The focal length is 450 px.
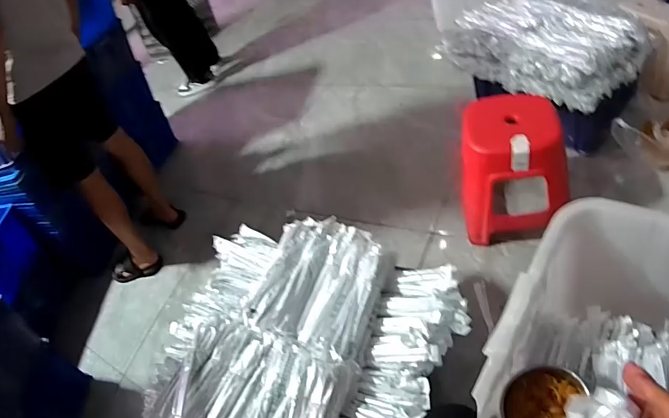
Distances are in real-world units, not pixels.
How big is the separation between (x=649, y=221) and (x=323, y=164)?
3.812 feet

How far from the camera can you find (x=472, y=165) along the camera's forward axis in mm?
1077

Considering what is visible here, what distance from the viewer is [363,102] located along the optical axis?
6.150ft

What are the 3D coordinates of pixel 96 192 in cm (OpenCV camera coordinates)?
(-83.8, -4.4, 138.0)

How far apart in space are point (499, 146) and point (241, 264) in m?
0.679

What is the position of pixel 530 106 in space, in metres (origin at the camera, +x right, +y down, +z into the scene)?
(0.511, -0.275, 1.073)

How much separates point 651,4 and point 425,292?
1508 millimetres

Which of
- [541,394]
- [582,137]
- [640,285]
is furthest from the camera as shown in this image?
[582,137]

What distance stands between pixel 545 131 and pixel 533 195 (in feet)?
1.082

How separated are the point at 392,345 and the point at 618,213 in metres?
0.470

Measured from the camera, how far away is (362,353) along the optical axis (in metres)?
0.789

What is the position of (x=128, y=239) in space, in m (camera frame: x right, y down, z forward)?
(-0.783, 0.117, 1.537)

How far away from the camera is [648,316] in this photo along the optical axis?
0.757m

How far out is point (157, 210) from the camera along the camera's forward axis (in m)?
1.662

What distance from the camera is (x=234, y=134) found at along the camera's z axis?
6.421 ft

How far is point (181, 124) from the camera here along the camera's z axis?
2211mm

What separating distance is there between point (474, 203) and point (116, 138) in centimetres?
123.3

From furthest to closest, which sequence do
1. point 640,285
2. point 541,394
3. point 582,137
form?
1. point 582,137
2. point 640,285
3. point 541,394

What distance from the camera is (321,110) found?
6.205ft

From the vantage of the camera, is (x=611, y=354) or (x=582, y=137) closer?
(x=611, y=354)

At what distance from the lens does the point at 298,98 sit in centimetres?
205.2
